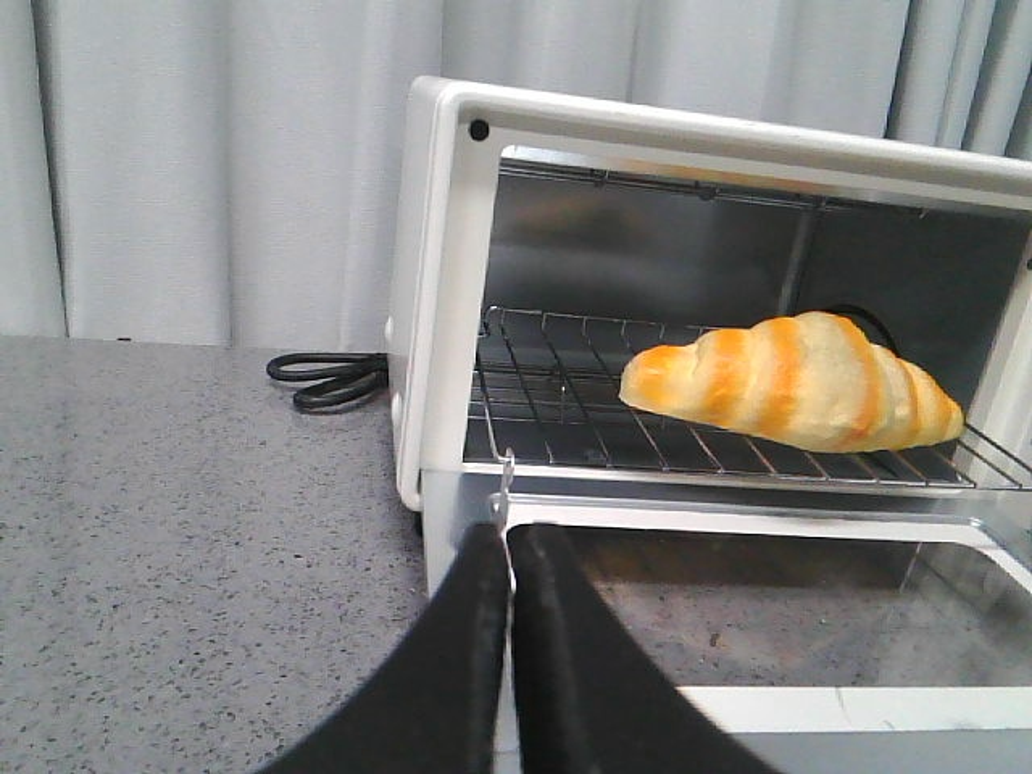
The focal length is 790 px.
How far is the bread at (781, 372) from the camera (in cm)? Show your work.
True span ≈ 13.4 cm
Edges: (676, 346), (961, 417)
Span in pixels = √((961 - 676)² + (417 - 346)²) = 294 px
Distance = focal length × true span / span in pixels = 790 × 13.4 / 294 = 36.0 cm
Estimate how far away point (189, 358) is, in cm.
54.8
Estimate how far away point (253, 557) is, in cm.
34.4
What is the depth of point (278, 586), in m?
0.33
